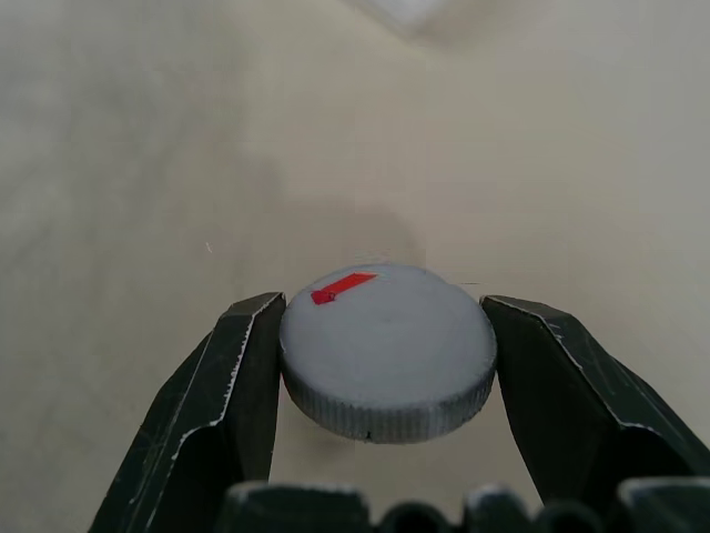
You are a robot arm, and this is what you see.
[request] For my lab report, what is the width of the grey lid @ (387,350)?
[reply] Somewhere near 1.6in.
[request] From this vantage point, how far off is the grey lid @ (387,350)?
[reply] Approximately 3.3in.
